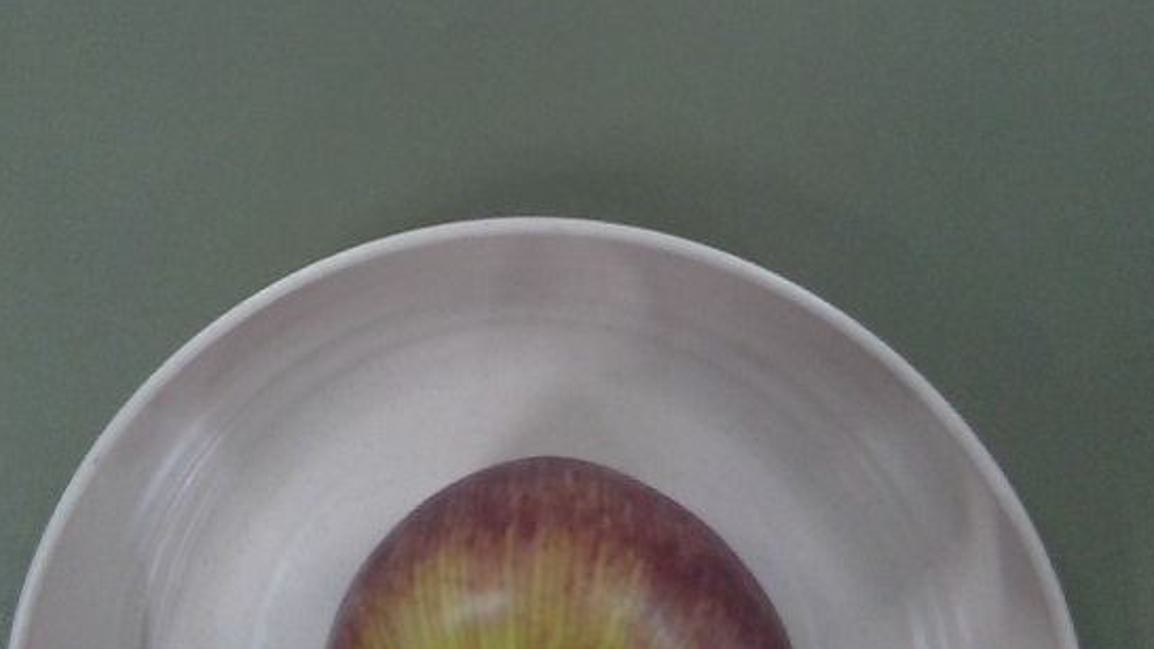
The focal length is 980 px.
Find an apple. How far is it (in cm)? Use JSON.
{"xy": [552, 603], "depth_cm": 13.4}
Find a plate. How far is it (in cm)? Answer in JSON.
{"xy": [430, 356], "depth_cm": 20.1}
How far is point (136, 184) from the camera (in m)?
0.214
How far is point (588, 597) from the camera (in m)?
0.135
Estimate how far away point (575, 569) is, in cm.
13.7
